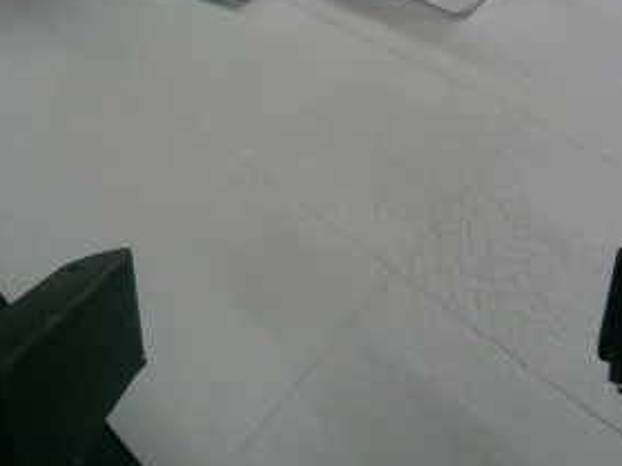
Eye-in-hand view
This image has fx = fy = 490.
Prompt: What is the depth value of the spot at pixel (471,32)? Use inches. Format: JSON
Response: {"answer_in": 9.3}

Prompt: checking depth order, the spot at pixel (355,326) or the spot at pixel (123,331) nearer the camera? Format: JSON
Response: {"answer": "spot at pixel (123,331)"}

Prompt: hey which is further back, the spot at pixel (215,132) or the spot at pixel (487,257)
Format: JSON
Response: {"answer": "spot at pixel (215,132)"}

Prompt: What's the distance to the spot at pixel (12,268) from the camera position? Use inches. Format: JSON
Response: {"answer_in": 8.4}

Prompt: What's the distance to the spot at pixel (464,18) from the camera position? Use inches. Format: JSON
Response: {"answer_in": 9.5}

